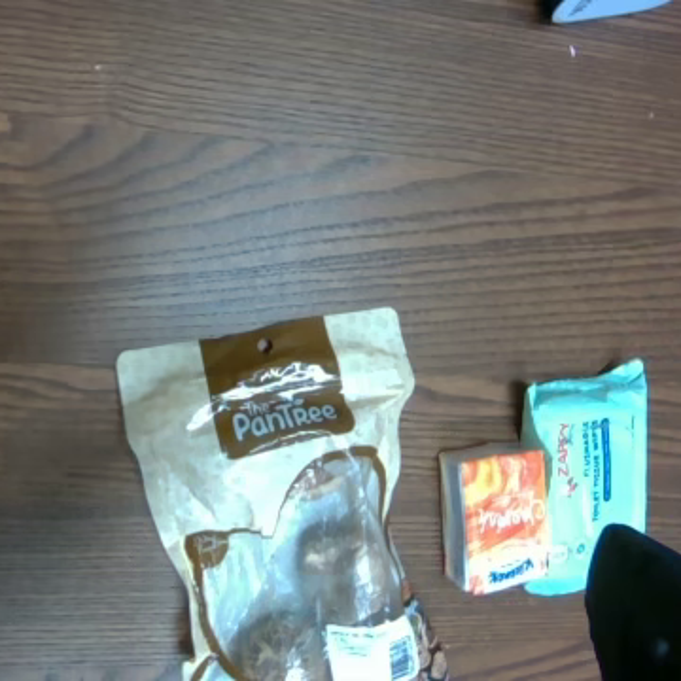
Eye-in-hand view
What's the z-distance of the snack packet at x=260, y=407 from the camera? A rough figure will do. 31 centimeters
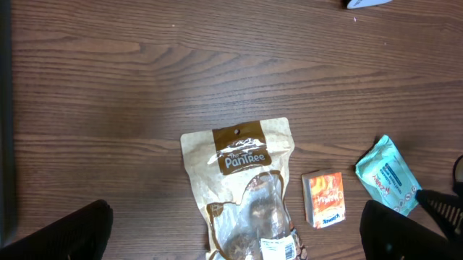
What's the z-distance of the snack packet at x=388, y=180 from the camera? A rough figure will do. 36 centimeters
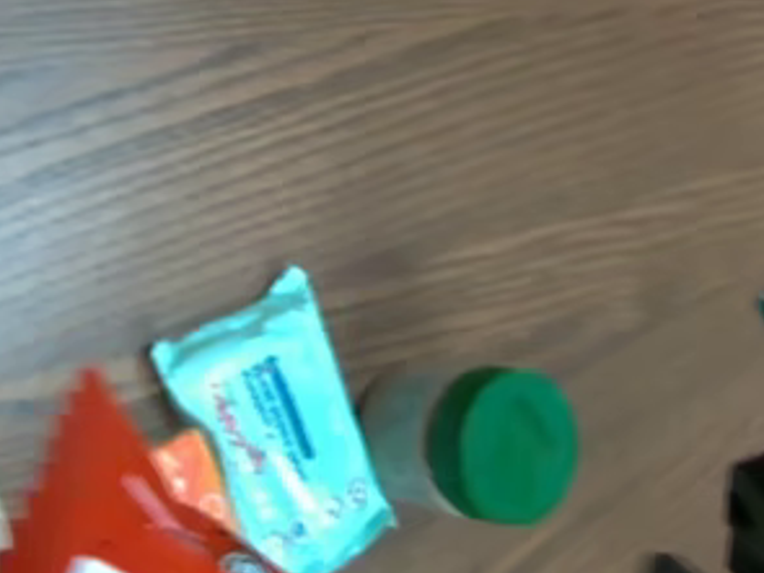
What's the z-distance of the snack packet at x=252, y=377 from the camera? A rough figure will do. 36 centimeters
